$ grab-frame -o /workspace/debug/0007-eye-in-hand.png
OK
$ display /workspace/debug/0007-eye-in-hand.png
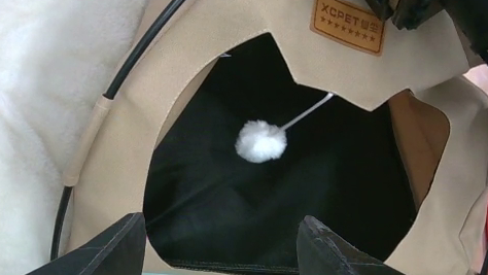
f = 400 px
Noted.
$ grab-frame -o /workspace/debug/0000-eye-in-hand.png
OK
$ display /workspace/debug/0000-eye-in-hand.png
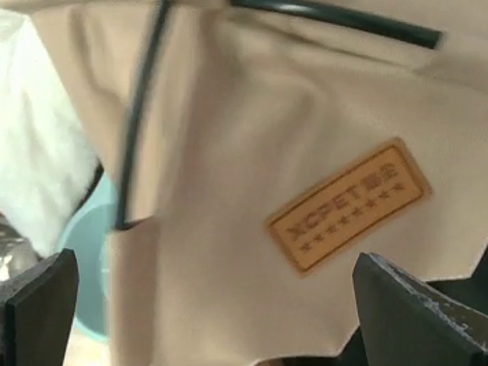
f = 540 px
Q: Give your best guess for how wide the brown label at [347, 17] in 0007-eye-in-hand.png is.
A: Looks like 2.9cm.
